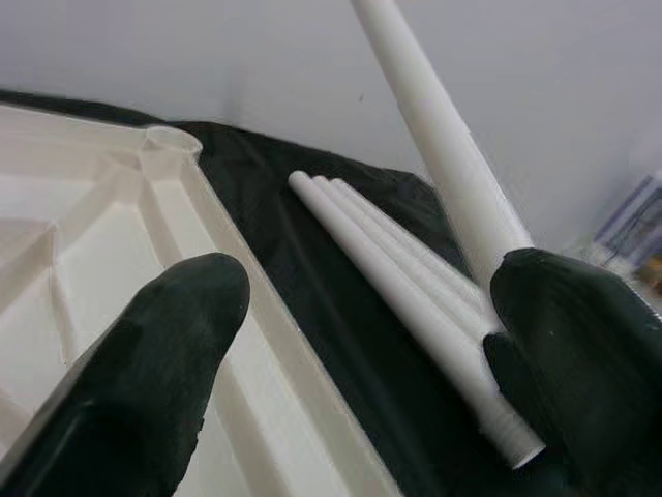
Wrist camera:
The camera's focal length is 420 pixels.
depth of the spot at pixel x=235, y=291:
0.094 meters
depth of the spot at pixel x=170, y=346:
0.067 meters
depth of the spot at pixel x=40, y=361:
0.188 meters
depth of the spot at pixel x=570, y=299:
0.071 meters
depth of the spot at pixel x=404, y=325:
0.337 meters
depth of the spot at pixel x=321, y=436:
0.199 meters
